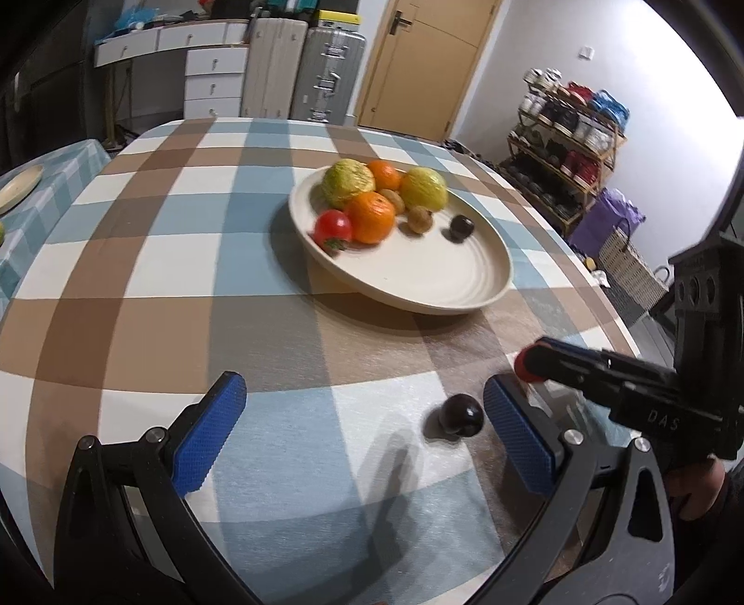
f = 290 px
To get to the red tomato near x=331, y=234 in this view, which way must the small dark round plum-like fruit near x=461, y=414 slide, left or right?
left

On screen, is the small dark round plum-like fruit near x=461, y=414 positioned down or up compared with the cream plate near x=422, y=274?
down

In terms of distance from the camera, is the red tomato near x=331, y=234 closer or farther than the small dark round plum-like fruit near x=461, y=414?
farther

Looking at the gripper camera image, is the red tomato near x=331, y=234 wider than 20 mm? Write 1 for yes and 0 for no.
1

